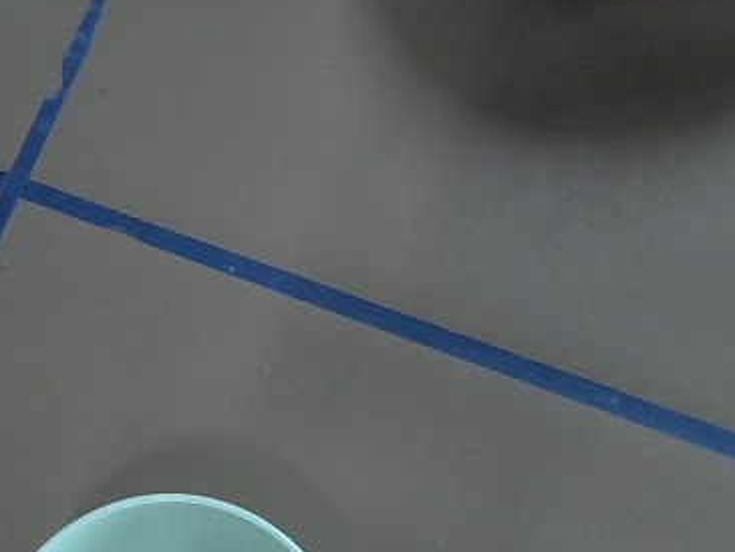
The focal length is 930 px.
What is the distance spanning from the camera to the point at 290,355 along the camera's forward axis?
0.40 m

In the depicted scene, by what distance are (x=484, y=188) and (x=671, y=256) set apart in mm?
83

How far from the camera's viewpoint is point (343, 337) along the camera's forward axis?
398 mm

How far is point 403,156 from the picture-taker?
0.42m

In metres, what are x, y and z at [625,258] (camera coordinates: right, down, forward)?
(0.108, -0.007, 0.403)

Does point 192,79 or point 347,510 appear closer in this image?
point 347,510

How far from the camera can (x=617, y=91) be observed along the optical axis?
0.42m

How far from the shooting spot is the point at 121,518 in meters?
0.33

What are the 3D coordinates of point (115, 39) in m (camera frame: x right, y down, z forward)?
(-0.120, -0.112, 0.443)

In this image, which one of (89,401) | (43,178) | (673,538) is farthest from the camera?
(43,178)

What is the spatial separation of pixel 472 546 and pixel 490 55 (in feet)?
0.71

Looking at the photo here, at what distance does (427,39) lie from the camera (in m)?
0.44

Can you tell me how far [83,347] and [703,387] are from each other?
0.856ft

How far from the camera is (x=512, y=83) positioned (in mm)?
428

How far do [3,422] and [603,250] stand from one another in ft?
0.88

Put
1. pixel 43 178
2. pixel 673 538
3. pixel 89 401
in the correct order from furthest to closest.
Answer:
pixel 43 178, pixel 89 401, pixel 673 538

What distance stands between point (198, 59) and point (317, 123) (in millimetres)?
66

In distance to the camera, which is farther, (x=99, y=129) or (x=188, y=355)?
(x=99, y=129)

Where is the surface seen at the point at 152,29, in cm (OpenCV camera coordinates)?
(-10.2, -11.7, 44.4)

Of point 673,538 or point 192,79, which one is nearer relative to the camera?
point 673,538

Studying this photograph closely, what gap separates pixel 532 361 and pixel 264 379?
0.368 feet

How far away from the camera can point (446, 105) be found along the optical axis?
1.398 feet

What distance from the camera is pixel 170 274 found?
409 millimetres
